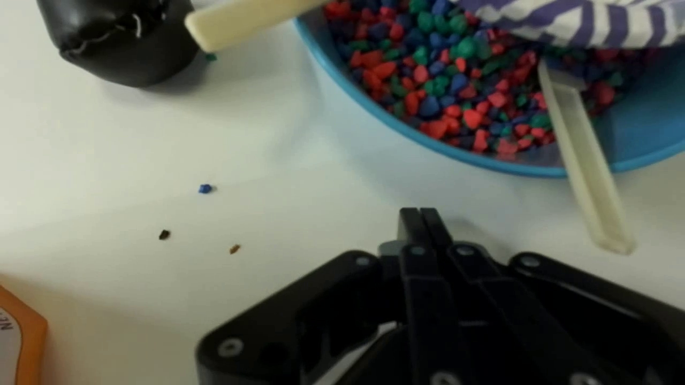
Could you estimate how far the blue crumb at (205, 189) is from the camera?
About 17.5 cm
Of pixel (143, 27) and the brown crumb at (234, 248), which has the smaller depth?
Pixel (143, 27)
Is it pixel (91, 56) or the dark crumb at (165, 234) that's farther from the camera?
The dark crumb at (165, 234)
